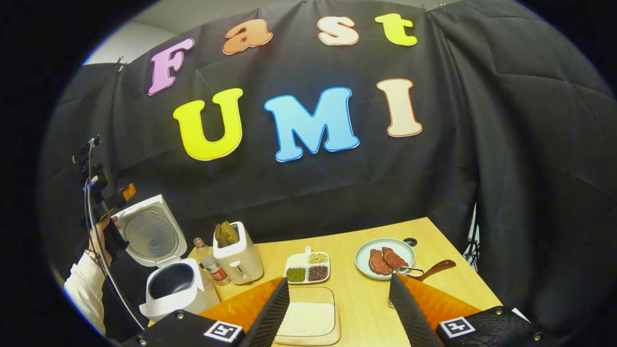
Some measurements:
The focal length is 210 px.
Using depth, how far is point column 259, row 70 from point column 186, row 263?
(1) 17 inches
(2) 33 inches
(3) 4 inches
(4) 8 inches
(2) 33 inches
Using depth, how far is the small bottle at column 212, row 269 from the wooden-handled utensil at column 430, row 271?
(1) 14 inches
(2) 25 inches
(2) 25 inches
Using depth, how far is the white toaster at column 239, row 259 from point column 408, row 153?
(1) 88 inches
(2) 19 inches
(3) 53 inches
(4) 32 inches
(4) 32 inches
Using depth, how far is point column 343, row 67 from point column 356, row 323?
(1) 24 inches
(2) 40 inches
(2) 40 inches
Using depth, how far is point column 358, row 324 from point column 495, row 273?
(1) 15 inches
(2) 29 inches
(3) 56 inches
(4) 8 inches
(2) 29 inches
